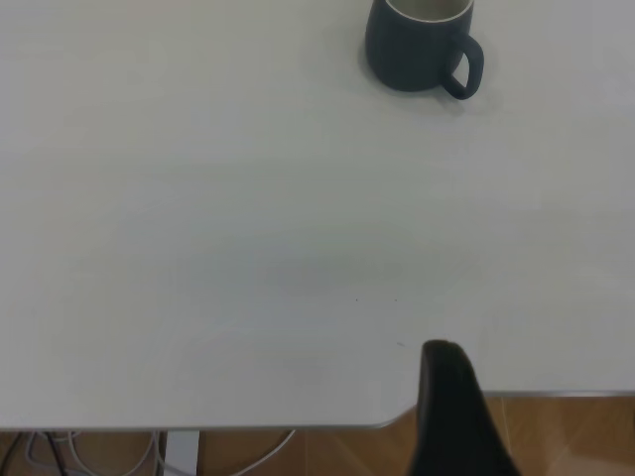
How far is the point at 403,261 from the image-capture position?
1.683 ft

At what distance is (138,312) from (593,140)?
1.445 ft

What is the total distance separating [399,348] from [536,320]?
116 mm

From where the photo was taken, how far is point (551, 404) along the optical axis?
4.789 ft

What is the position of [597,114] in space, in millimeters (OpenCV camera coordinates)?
(264, -127, 594)

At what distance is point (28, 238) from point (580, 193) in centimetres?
47.8

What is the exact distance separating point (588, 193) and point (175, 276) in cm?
37.2

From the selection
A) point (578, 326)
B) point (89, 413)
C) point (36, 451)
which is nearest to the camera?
point (89, 413)

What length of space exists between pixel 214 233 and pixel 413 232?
6.70 inches

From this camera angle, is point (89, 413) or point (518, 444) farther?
point (518, 444)

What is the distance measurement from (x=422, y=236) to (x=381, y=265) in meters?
0.046

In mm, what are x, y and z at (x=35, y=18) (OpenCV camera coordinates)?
(-285, -224, 605)

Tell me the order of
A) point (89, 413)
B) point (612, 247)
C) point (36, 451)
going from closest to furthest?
point (89, 413) < point (612, 247) < point (36, 451)

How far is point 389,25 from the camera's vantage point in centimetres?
53.7

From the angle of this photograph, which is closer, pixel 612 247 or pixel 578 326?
pixel 578 326

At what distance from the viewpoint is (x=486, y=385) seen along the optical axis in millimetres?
472

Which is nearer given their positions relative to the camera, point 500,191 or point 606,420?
point 500,191

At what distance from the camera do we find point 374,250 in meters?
0.516

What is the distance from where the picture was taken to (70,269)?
492 mm

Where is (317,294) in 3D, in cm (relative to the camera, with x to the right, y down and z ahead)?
(-0.5, 4.0, 49.6)

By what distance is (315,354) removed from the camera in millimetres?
474

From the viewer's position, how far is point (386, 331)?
485mm

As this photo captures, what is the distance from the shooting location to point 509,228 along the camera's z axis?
0.533 m
